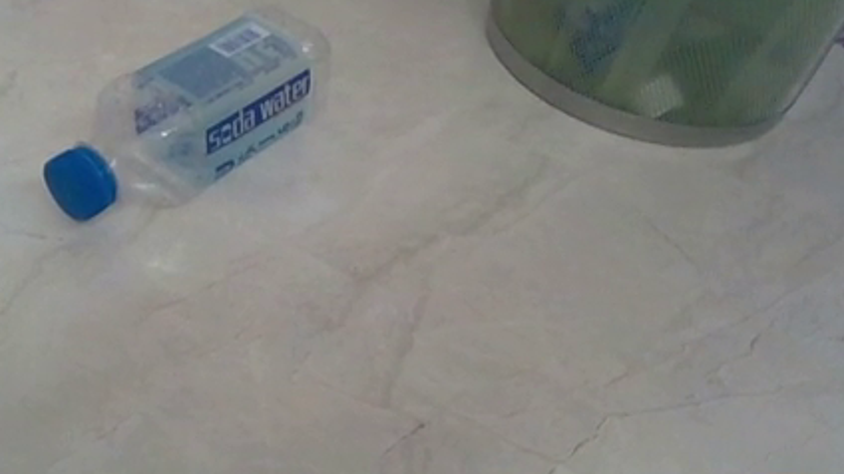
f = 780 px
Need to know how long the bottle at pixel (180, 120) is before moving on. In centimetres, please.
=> 16.0 centimetres
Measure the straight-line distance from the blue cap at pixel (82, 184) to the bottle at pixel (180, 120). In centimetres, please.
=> 5.3 centimetres
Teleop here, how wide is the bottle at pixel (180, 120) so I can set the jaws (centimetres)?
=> 6.4 centimetres
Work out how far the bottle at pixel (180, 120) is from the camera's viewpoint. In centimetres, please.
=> 36.3 centimetres
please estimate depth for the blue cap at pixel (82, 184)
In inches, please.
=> 13.7 inches
